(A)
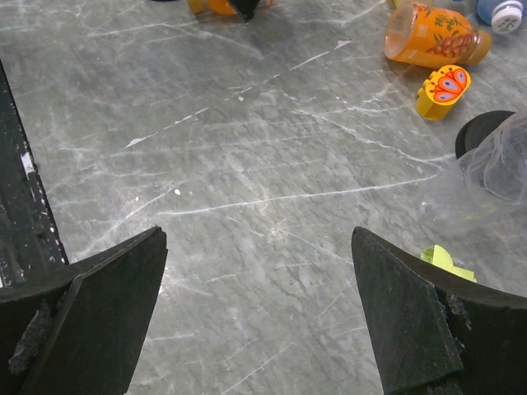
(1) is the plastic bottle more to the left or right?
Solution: right
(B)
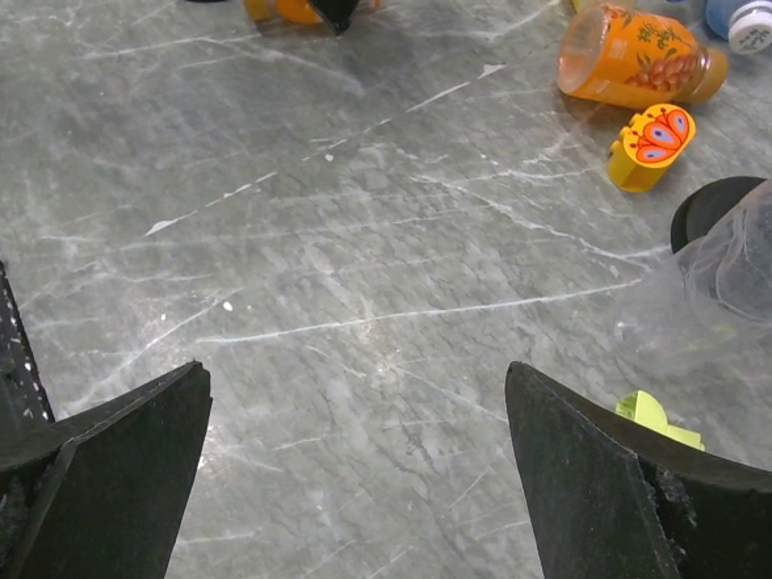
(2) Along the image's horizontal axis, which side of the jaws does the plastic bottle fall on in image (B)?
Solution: right
